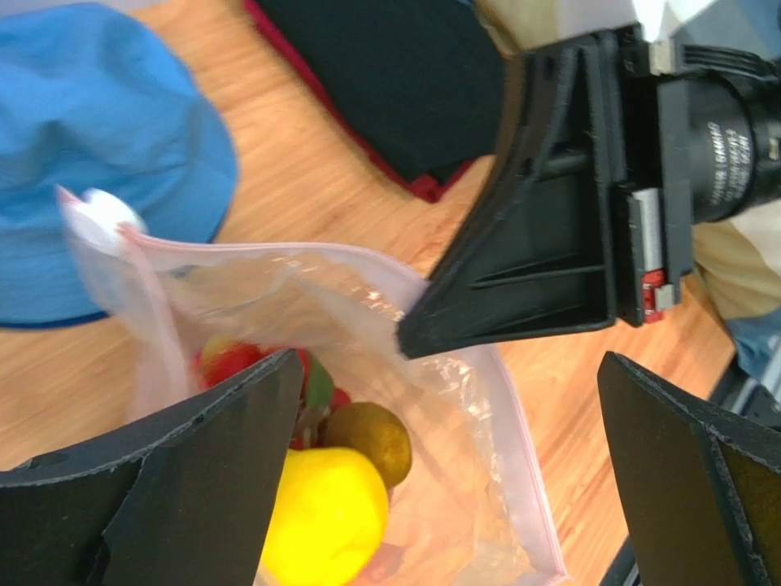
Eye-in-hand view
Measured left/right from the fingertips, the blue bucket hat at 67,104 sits 22 cm left.
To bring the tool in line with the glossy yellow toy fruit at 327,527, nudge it left.
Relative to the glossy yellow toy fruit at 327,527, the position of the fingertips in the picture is higher.
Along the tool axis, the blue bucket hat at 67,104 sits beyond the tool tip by 20 cm.
